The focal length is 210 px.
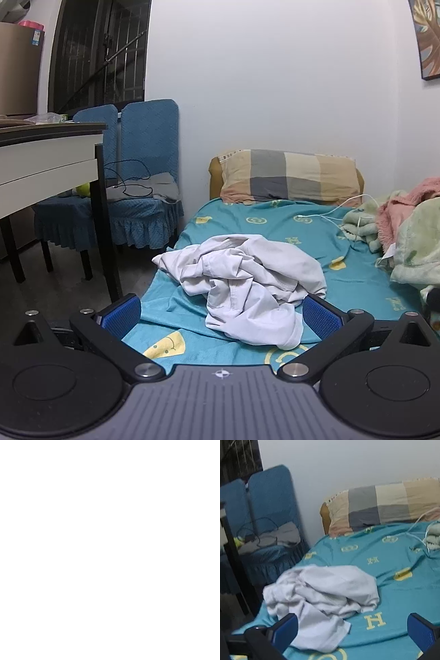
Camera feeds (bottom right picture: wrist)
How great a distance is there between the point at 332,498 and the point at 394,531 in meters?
0.523

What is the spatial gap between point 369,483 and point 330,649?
1.190 m

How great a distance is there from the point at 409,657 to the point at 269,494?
1458 millimetres

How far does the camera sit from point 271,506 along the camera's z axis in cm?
150.7

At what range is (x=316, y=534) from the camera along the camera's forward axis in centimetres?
155.1

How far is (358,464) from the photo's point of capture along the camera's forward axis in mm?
1314

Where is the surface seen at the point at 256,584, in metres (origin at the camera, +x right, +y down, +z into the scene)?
(-0.487, 0.215, 1.304)

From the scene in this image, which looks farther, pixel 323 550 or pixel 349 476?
pixel 349 476

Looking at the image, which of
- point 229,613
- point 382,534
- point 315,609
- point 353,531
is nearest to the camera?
point 315,609

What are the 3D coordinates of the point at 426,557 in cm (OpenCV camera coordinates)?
(34.8, 2.2, 70.2)

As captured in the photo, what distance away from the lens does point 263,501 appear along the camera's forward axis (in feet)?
4.947

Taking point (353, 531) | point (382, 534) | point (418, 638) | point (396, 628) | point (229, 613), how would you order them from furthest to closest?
point (229, 613) → point (353, 531) → point (382, 534) → point (396, 628) → point (418, 638)

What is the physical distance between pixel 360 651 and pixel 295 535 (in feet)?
3.499

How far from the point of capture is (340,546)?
951 mm

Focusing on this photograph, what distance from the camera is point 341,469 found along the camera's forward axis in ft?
4.453

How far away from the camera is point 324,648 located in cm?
36.1

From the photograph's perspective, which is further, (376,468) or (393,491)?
(376,468)

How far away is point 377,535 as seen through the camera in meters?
0.958

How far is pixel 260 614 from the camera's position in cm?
58.2

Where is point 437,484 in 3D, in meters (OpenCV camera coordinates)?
(0.640, -0.414, 1.107)

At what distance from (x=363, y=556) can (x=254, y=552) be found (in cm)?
70.9

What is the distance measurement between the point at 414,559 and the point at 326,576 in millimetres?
320

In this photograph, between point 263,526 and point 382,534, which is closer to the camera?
point 382,534
